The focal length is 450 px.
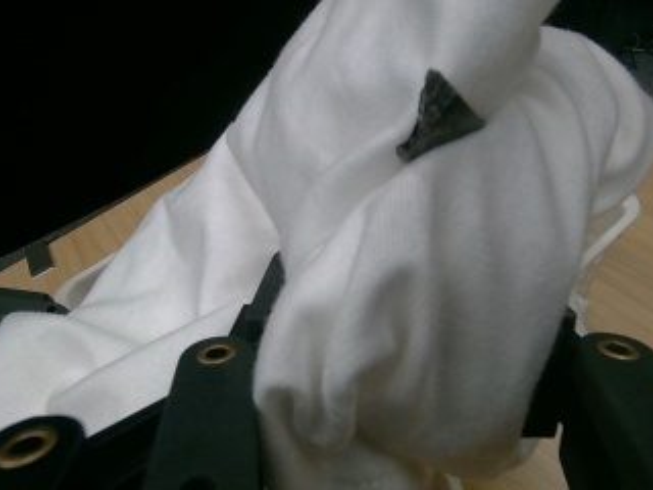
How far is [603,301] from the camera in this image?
28.7 cm

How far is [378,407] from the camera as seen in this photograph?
0.217 feet

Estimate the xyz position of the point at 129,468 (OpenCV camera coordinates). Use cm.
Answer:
(-2.7, 3.1, 6.3)

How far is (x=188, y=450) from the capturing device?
0.169ft

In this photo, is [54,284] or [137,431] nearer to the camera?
[137,431]

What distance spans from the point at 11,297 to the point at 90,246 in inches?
11.75

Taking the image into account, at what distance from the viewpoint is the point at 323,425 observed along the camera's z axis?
6.4 centimetres

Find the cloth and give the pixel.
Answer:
[409, 307]

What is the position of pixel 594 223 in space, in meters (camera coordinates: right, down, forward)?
(0.165, -0.013, 0.262)

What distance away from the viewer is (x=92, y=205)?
0.56m

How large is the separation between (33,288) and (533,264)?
0.46 meters

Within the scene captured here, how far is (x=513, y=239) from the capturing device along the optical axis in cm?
6.2

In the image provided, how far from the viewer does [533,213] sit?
62 millimetres

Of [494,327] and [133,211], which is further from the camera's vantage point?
[133,211]

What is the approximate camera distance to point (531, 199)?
0.203ft

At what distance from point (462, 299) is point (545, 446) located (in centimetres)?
23.1

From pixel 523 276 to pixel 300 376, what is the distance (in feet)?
0.11

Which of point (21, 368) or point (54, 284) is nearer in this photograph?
point (21, 368)
